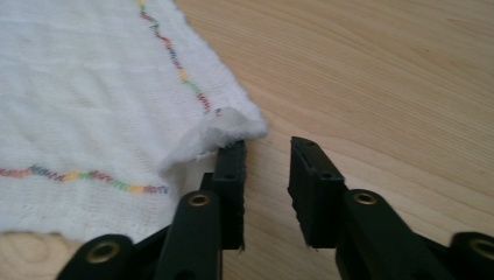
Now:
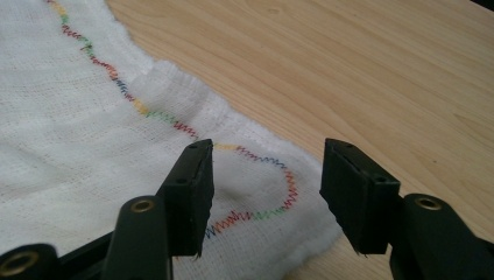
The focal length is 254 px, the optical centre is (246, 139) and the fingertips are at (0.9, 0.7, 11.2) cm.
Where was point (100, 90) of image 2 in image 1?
[158, 55]
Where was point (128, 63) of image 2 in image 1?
[181, 38]
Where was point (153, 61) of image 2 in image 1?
[198, 38]
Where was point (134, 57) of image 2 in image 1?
[186, 34]
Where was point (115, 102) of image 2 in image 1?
[166, 65]
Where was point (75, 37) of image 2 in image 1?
[148, 20]
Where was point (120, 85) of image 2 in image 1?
[172, 53]
